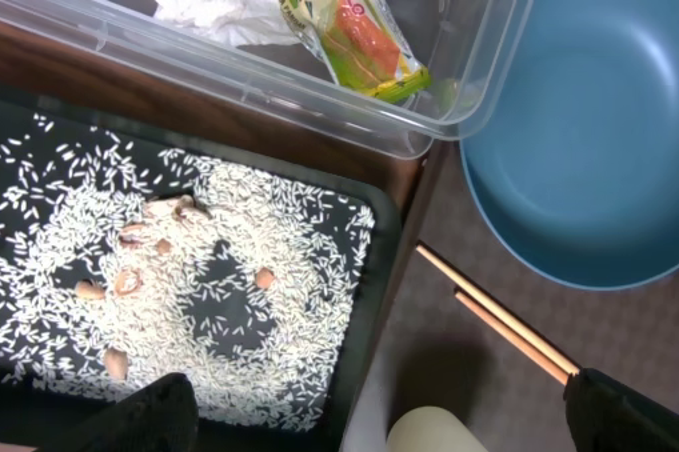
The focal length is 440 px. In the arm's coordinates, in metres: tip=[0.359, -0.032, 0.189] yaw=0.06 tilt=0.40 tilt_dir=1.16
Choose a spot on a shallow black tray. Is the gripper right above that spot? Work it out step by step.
Shallow black tray: pixel (15, 415)
Spot straight below the gripper: (320, 261)
Offset right in the image ≈ -0.181 m
Offset up in the image ≈ -0.089 m
Image right, in the arm's axes = (cos(yaw), sin(yaw)) = (cos(0.06), sin(0.06)) = (0.998, 0.060)
Image up, in the arm's axes = (-sin(yaw), cos(yaw)) = (-0.060, 0.998)
Move = offset right · image right + offset up · image up = -0.181 · (0.998, 0.060) + (-0.089) · (-0.060, 0.998) = (-0.175, -0.100) m
Target = tip + move = (0.359, -0.032) + (-0.175, -0.100) = (0.184, -0.132) m
Distance to move = √((-0.175)² + (-0.100)²) = 0.202 m
Lined up (within 0.02 m)? 0.202 ≥ 0.02, so no
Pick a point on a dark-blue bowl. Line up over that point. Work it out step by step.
Dark-blue bowl: pixel (610, 154)
Spot straight below the gripper: (320, 261)
Offset right in the image ≈ 0.207 m
Offset up in the image ≈ 0.077 m
Image right, in the arm's axes = (cos(yaw), sin(yaw)) = (cos(0.06), sin(0.06)) = (0.998, 0.060)
Image up, in the arm's axes = (-sin(yaw), cos(yaw)) = (-0.060, 0.998)
Move = offset right · image right + offset up · image up = 0.207 · (0.998, 0.060) + 0.077 · (-0.060, 0.998) = (0.202, 0.089) m
Target = tip + move = (0.359, -0.032) + (0.202, 0.089) = (0.561, 0.057) m
Distance to move = √(0.202² + 0.089²) = 0.221 m
Lined up before the move (within 0.02 m)? 0.221 ≥ 0.02, so no
